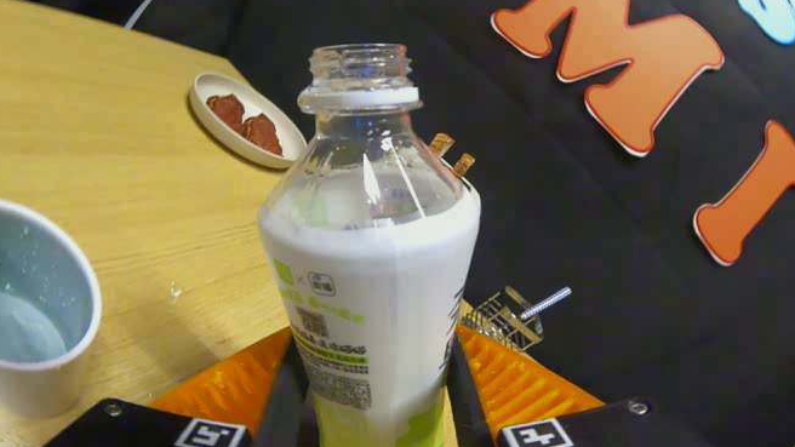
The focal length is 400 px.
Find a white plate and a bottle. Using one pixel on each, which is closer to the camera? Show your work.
White plate: pixel (210, 82), depth ≈ 51.4 cm
Bottle: pixel (366, 219), depth ≈ 8.5 cm
Compare the depths: 8.5 < 51.4
Answer: bottle
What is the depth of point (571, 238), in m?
0.552
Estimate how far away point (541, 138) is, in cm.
57.2
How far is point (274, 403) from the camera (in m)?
0.087
